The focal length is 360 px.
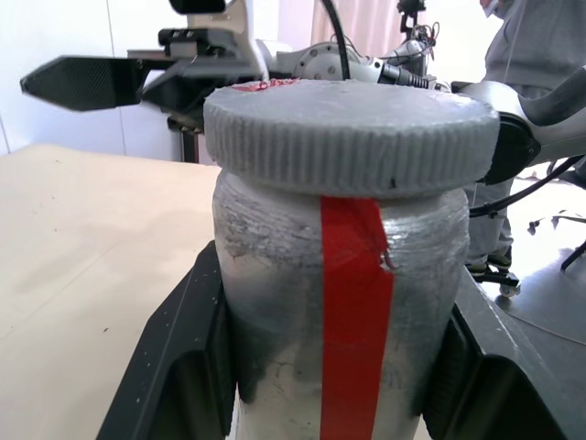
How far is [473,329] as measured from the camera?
0.195 ft

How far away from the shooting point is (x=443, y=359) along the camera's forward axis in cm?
6.4

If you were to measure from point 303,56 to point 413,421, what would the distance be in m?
0.230

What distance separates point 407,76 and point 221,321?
0.260m

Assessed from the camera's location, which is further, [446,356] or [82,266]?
[82,266]

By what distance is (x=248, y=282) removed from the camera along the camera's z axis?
59 millimetres

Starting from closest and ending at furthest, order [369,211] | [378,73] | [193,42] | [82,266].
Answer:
1. [369,211]
2. [193,42]
3. [378,73]
4. [82,266]

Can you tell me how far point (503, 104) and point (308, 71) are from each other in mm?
156

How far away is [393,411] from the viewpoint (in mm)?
65

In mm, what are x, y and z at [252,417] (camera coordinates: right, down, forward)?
(-8, 40, 73)

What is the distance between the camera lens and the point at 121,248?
0.409 meters

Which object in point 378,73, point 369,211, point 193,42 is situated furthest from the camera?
point 378,73

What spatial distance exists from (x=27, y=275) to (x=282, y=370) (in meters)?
0.391

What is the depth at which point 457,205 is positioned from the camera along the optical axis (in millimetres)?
61

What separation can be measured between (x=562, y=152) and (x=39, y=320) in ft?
1.488

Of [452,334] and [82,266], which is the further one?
[82,266]

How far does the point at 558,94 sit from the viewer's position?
0.918 ft

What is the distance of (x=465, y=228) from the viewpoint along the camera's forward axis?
0.206ft

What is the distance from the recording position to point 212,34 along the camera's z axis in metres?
0.180

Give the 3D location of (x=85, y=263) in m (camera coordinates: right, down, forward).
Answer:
(-0.219, 0.045, 0.379)

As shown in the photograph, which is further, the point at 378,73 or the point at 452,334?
the point at 378,73

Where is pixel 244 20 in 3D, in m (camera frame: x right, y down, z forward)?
(-0.024, -0.097, 0.174)

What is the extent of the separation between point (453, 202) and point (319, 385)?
1.53 inches
